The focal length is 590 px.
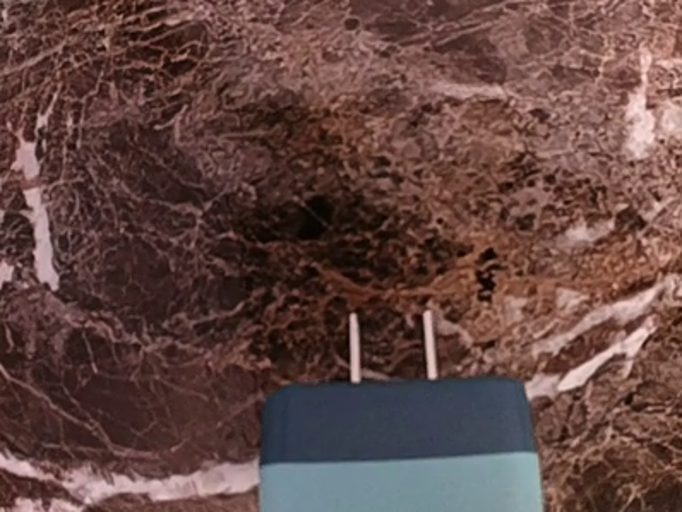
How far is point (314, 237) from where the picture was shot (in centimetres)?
12.9

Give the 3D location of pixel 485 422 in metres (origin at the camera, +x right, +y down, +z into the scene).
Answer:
(0.020, 0.024, 0.080)

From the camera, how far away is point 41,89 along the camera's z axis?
13.6 centimetres

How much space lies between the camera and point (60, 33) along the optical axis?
136 millimetres

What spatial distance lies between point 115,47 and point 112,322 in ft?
0.222

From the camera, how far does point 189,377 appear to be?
131mm

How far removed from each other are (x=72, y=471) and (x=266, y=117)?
10.0cm

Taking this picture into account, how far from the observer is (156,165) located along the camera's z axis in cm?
13.3

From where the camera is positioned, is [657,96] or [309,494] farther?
[657,96]

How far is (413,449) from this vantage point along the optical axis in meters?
0.079

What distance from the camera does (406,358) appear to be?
0.127 meters

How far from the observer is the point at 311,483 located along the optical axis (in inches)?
3.04

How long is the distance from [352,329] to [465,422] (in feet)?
0.163

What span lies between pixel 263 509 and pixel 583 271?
0.283 ft

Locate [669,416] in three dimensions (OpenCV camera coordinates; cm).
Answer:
(7.7, 3.9, 12.1)

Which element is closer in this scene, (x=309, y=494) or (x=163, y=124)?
(x=309, y=494)

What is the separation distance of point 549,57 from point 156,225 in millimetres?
99

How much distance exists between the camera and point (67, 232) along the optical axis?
134 mm

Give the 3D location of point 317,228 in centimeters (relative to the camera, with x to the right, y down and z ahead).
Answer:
(-0.5, -0.6, 12.9)

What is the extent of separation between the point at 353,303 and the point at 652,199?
7.3cm
